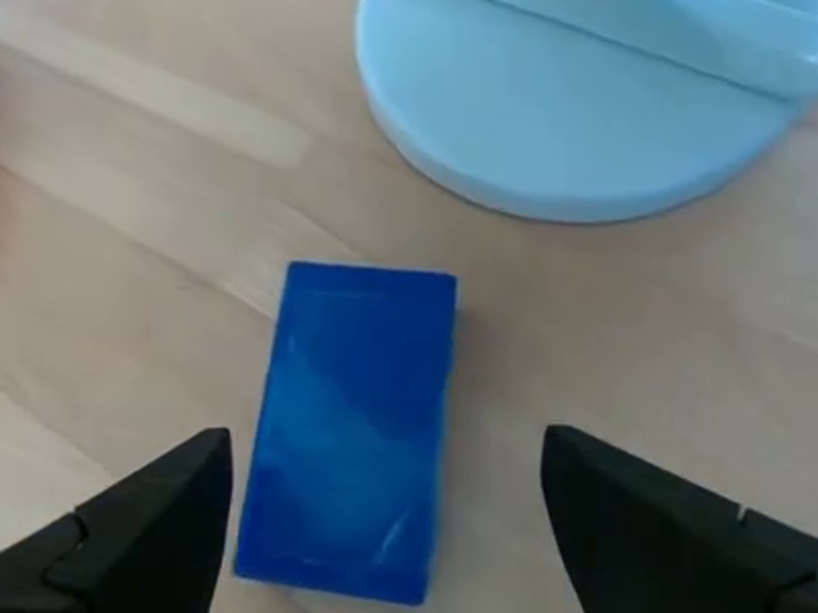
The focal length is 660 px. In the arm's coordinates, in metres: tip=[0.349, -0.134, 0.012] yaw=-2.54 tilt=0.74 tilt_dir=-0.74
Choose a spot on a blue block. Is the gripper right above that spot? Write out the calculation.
Blue block: at (351, 424)
Spot straight below the gripper: (401, 464)
Gap right in the image ≈ -0.009 m
Gap up in the image ≈ 0.007 m
Image right, in the arm's axes = (cos(yaw), sin(yaw)) = (cos(-2.54), sin(-2.54)) = (-0.824, -0.566)
Image up, in the arm's axes = (-sin(yaw), cos(yaw)) = (0.566, -0.824)
Move = gap right × image right + gap up × image up = -0.009 × (-0.824, -0.566) + 0.007 × (0.566, -0.824) = (0.011, -0.001) m
New position = tip + move = (0.349, -0.134) + (0.011, -0.001) = (0.360, -0.135) m
Distance to move = √(0.011² + (-0.001)²) = 0.011 m
Lined up (within 0.02 m)? 0.011 < 0.02, so yes
